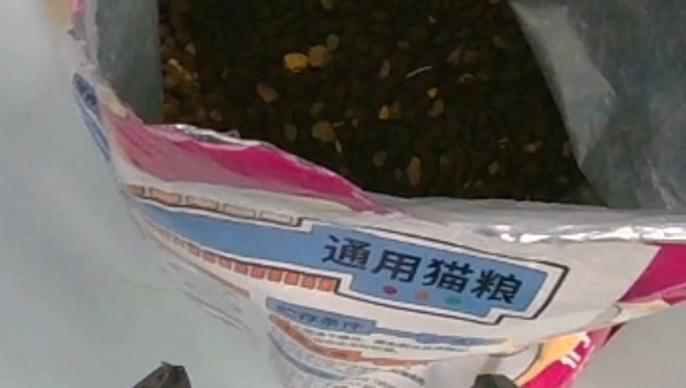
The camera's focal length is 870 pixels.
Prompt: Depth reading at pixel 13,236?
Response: around 50.1 centimeters

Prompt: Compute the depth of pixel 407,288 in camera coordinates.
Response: around 20.5 centimeters

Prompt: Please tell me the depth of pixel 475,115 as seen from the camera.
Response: around 38.0 centimeters

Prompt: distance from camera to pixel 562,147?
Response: around 36.8 centimeters

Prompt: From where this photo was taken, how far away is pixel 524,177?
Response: around 36.9 centimeters

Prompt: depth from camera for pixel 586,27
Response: around 27.5 centimeters

